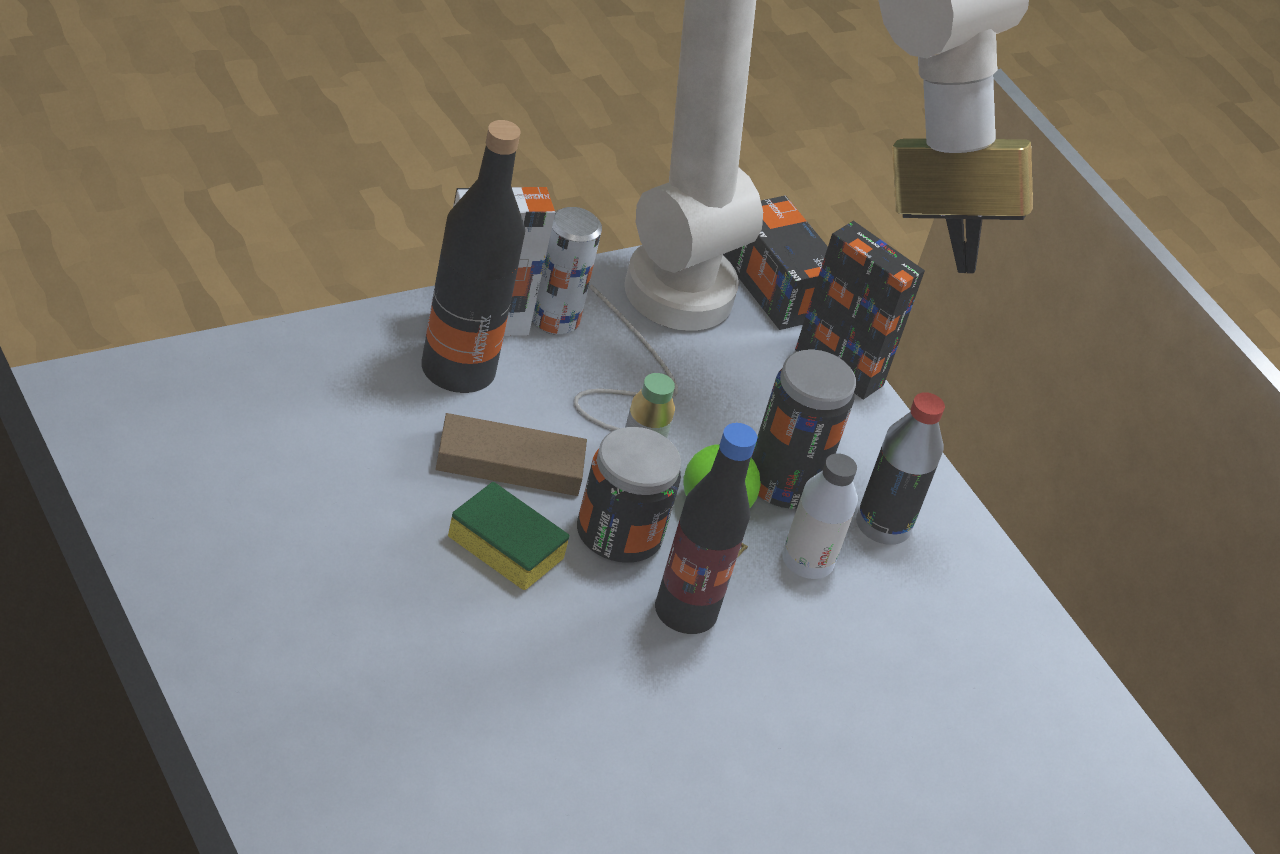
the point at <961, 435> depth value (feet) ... 9.6
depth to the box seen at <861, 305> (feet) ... 8.1
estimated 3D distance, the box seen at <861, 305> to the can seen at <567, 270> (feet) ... 1.0
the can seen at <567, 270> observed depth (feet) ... 8.0
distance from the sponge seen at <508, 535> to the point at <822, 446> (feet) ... 1.0
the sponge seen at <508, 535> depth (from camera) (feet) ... 7.4
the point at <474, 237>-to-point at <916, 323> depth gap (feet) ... 2.2
